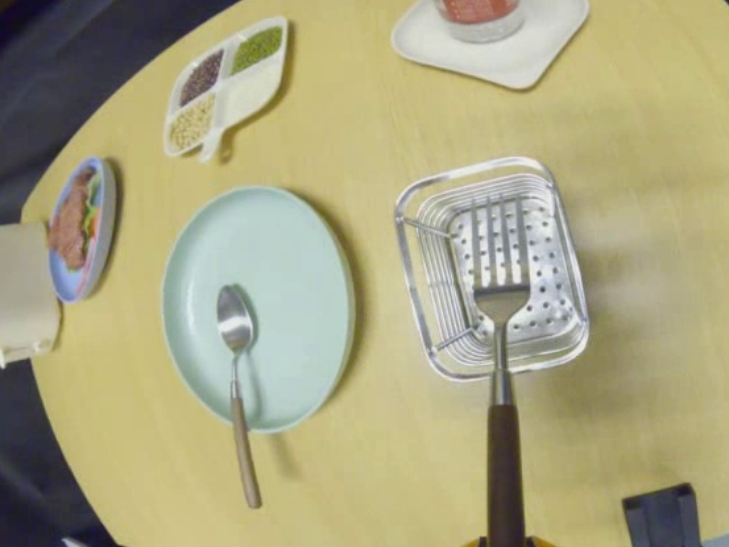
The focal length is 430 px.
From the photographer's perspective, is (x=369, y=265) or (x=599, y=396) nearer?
(x=599, y=396)

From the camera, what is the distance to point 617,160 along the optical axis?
0.232 meters

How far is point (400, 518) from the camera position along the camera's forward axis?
292 mm

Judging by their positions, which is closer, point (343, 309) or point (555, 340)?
point (555, 340)

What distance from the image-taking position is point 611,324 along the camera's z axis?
22.8 cm

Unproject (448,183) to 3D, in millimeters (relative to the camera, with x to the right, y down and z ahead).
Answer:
(53, -71, 283)

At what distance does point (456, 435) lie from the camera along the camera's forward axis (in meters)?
0.272

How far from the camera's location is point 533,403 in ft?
0.818

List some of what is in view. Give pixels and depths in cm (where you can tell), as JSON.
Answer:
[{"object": "spoon", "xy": [239, 380], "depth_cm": 35.3}, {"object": "divided snack tray", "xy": [230, 90], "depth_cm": 37.7}, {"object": "bench", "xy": [698, 268], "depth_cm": 20.4}, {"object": "wire holder", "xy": [431, 268]}, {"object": "plate", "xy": [302, 253], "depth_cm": 32.4}, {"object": "white coaster", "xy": [545, 36], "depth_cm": 25.6}]

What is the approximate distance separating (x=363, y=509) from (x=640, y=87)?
43.4cm

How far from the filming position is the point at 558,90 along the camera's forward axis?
0.254 metres

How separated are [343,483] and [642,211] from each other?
32.7 cm

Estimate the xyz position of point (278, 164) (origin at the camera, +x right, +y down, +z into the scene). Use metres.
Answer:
(-0.081, -0.108, 0.353)

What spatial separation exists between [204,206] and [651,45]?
1.224 ft

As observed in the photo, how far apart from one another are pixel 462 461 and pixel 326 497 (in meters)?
0.138

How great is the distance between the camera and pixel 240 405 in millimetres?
323

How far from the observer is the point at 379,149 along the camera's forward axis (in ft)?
1.019
